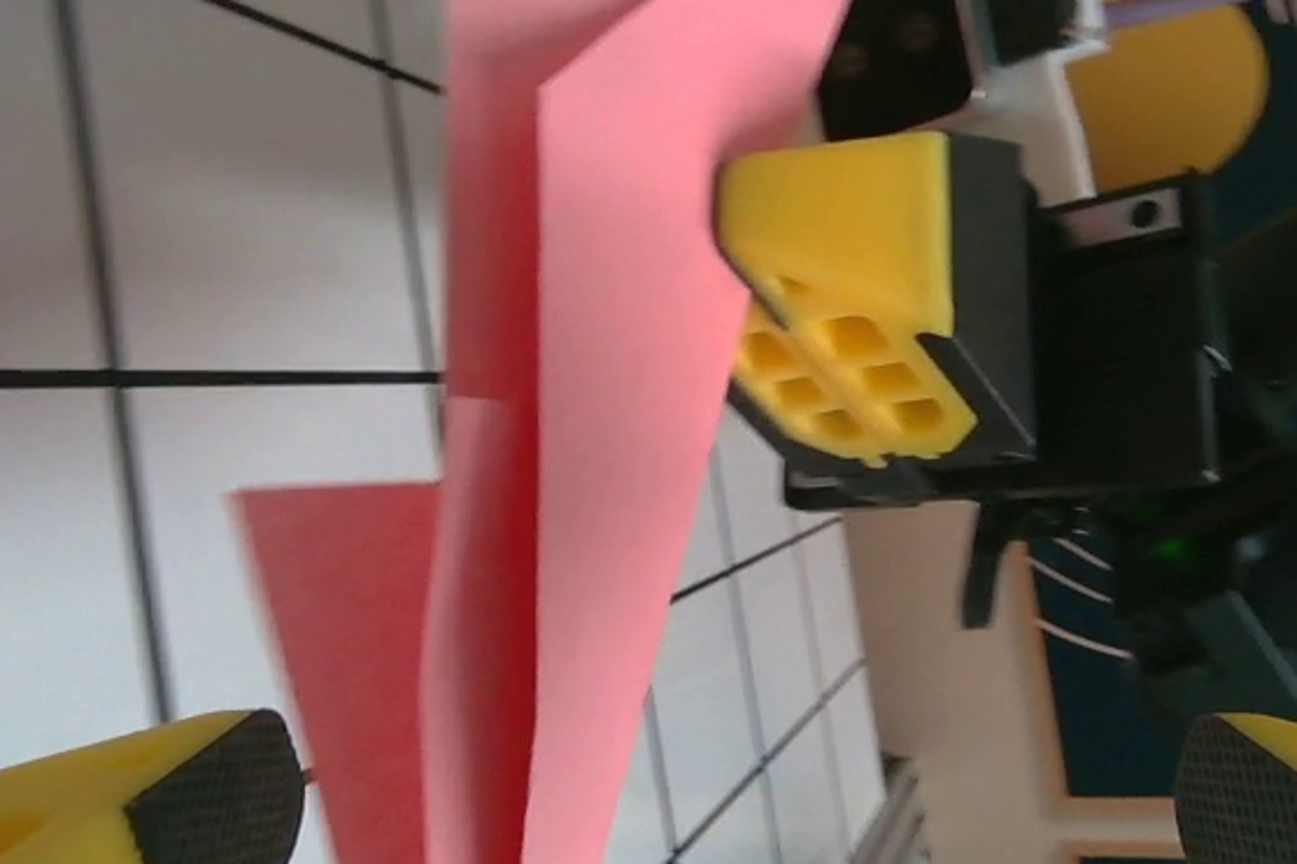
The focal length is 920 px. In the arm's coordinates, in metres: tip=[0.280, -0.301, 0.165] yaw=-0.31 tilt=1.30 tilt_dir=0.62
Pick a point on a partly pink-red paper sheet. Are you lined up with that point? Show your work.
Partly pink-red paper sheet: pixel (555, 529)
Spot straight below the gripper: (447, 764)
Gap right in the image ≈ 0.002 m
Gap up in the image ≈ 0.028 m
Image right, in the arm's axes = (cos(yaw), sin(yaw)) = (cos(-0.31), sin(-0.31)) = (0.952, -0.305)
Image up, in the arm's axes = (-sin(yaw), cos(yaw)) = (0.305, 0.952)
Move = gap right × image right + gap up × image up = 0.002 × (0.952, -0.305) + 0.028 × (0.305, 0.952) = (0.010, 0.026) m
Target = tip + move = (0.280, -0.301) + (0.010, 0.026) = (0.290, -0.275) m
Distance to move = √(0.010² + 0.026²) = 0.028 m
Lined up (within 0.02 m)? 0.028 ≥ 0.02, so no
